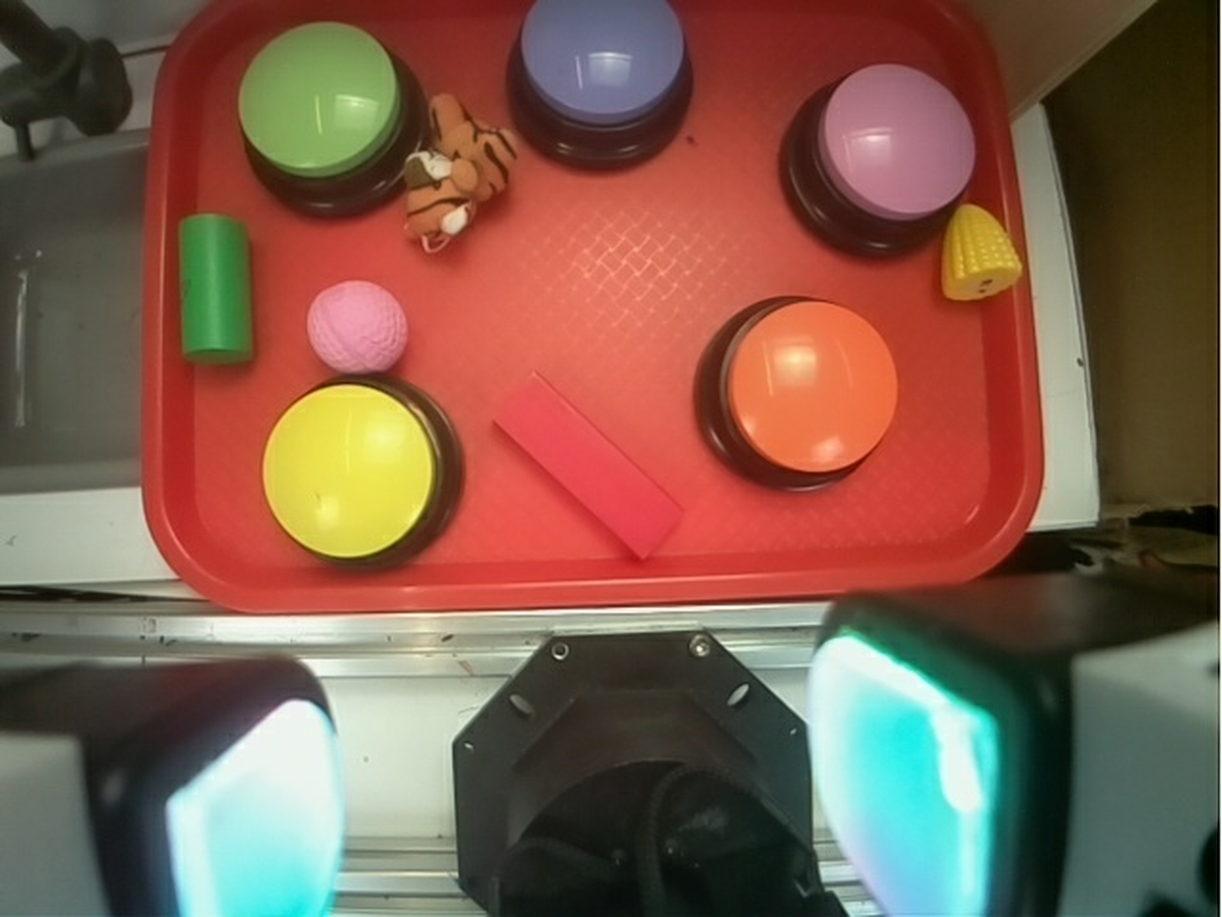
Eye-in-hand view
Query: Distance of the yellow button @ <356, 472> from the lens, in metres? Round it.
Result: That's 0.26 m.
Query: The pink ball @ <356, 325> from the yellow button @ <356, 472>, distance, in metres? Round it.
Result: roughly 0.06 m
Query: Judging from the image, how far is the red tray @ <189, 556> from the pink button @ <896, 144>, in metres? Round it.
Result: Around 0.37 m.
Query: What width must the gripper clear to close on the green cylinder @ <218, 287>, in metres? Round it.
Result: I'd estimate 0.03 m.
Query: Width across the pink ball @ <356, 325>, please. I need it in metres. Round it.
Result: 0.04 m
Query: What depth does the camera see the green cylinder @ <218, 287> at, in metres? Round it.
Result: The camera is 0.27 m from the green cylinder @ <218, 287>.
